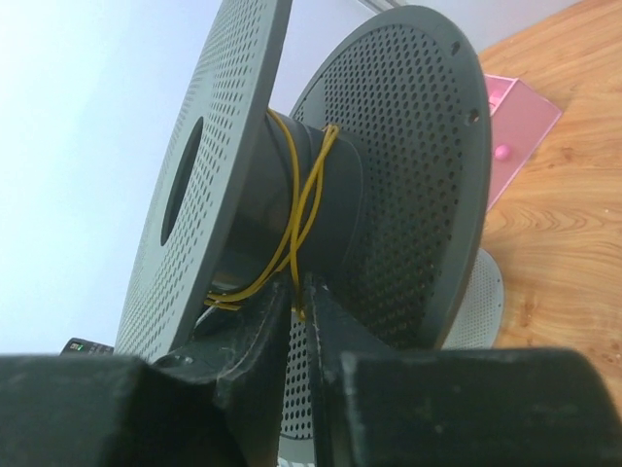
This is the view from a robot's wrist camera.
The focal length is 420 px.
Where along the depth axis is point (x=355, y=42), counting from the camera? approximately 194 mm
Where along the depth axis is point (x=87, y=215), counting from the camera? approximately 628 mm
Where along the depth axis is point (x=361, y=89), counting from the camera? approximately 176 mm
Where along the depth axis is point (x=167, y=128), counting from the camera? approximately 646 mm
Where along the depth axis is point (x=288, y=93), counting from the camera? approximately 697 mm
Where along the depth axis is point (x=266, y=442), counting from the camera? approximately 101 mm
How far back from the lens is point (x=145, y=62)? approximately 630 mm
